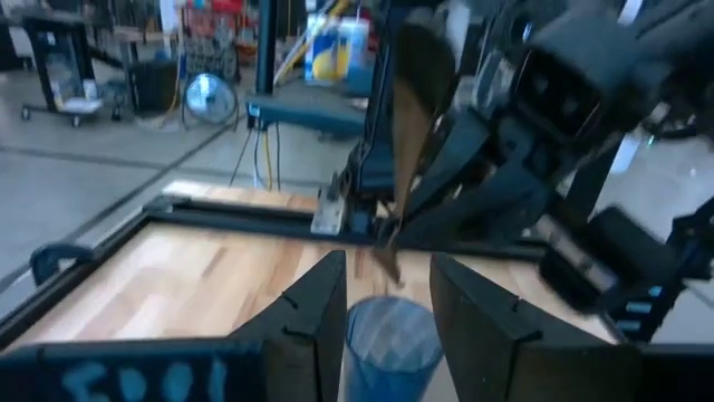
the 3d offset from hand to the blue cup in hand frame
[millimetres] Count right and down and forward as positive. (+19, +162, +114)
